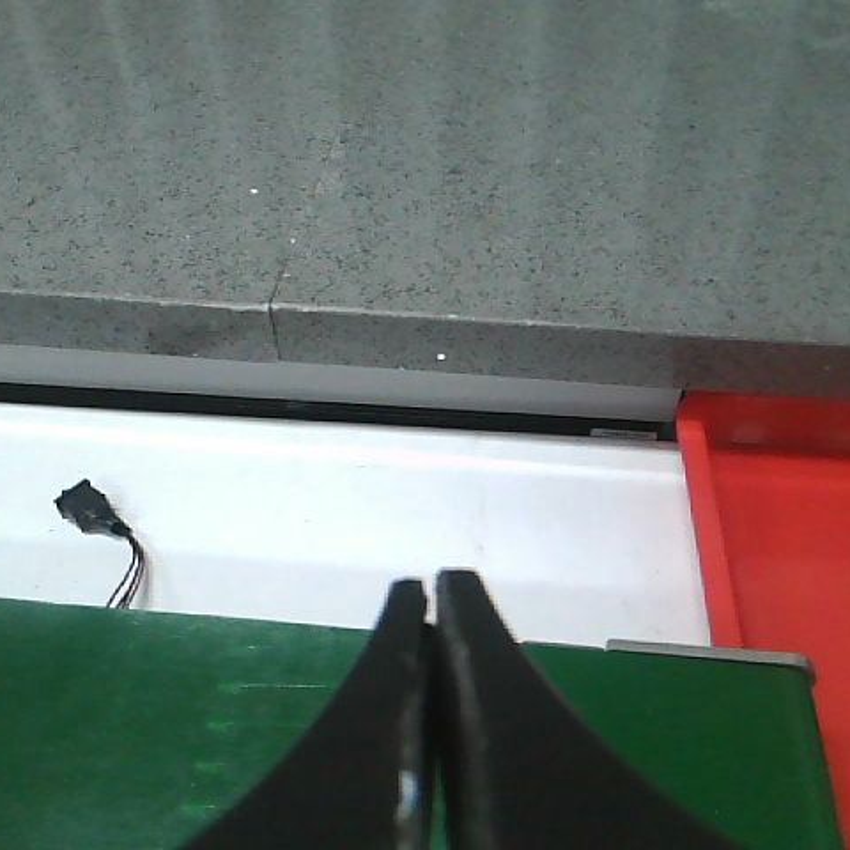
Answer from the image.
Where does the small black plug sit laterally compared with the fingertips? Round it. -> Left: 19 cm
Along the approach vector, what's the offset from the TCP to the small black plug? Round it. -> ~33 cm
